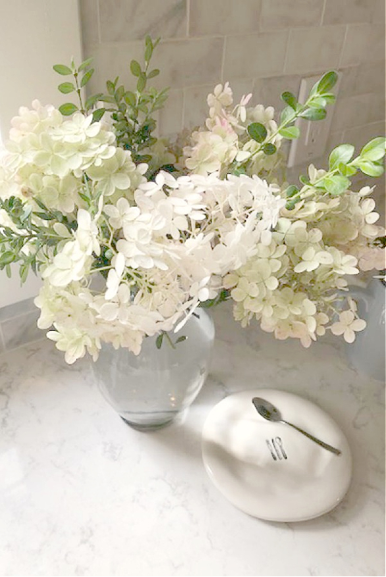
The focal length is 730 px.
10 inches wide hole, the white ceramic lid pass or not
Yes.
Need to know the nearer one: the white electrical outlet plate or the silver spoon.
The silver spoon.
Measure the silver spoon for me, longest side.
4.0 inches.
